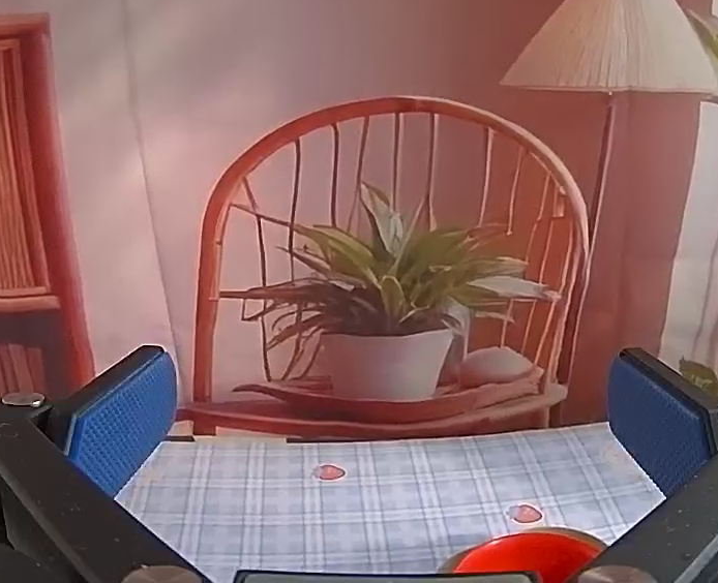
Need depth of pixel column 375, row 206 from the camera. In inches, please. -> 30.0 inches
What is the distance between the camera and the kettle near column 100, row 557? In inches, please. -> Can't see any kettle
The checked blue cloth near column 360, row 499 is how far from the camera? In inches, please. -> 26.8 inches
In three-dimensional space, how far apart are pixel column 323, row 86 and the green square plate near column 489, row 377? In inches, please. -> Not visible
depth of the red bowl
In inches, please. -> 22.1 inches
